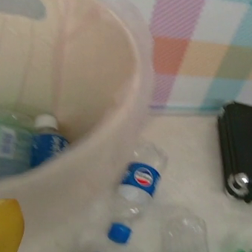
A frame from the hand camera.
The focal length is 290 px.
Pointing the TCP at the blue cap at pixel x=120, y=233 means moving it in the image down.
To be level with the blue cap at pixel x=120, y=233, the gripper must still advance 0.21 m.
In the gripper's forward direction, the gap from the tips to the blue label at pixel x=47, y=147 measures 0.22 m.
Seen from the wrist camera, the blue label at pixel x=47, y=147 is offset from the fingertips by 0.14 m to the left.
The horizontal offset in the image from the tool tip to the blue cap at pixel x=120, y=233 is 0.06 m to the left.
